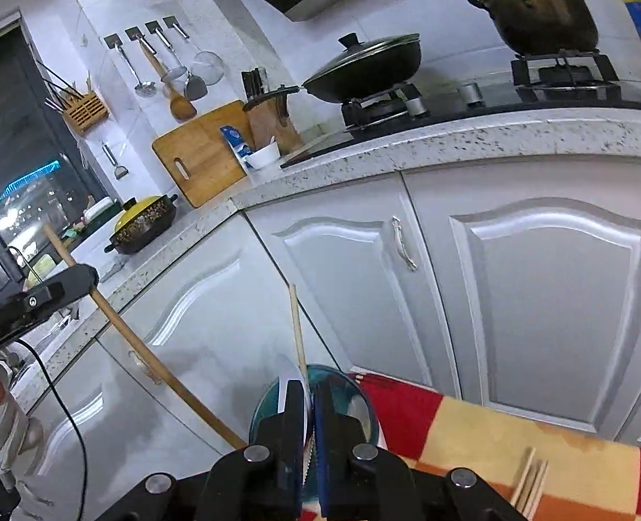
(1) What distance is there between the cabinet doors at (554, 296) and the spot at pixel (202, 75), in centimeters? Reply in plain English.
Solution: roughly 121.9 cm
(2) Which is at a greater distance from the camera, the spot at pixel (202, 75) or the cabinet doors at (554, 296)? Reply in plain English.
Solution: The spot at pixel (202, 75) is further.
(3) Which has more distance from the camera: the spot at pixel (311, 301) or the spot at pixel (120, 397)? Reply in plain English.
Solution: The spot at pixel (311, 301) is farther.
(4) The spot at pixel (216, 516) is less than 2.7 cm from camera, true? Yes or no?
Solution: no
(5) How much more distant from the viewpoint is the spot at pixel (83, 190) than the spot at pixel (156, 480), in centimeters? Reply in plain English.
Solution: It's 91.4 cm deeper.
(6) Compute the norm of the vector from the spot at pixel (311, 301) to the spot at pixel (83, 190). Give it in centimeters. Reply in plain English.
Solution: Straight line: 99.9 cm.
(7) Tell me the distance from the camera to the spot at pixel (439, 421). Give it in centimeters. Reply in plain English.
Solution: Somewhere near 31.2 cm.
